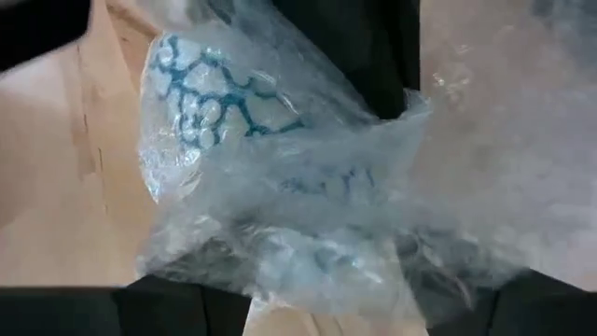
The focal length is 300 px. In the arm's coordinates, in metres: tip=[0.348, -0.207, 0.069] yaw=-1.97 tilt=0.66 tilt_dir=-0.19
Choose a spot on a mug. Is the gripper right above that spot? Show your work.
Mug: at (210, 93)
Spot straight below the gripper: (338, 238)
Error right in the picture ≈ -0.028 m
Error up in the picture ≈ 0.031 m
Picture right, in the arm's axes = (cos(yaw), sin(yaw)) = (cos(-1.97), sin(-1.97)) = (-0.389, -0.921)
Picture up, in the arm's axes = (-sin(yaw), cos(yaw)) = (0.921, -0.389)
Move = error right × picture right + error up × picture up = -0.028 × (-0.389, -0.921) + 0.031 × (0.921, -0.389) = (0.039, 0.014) m
New position = tip + move = (0.348, -0.207) + (0.039, 0.014) = (0.387, -0.193) m
Length of the move = √(0.039² + 0.014²) = 0.041 m
Lined up (within 0.02 m)? 0.041 ≥ 0.02, so no
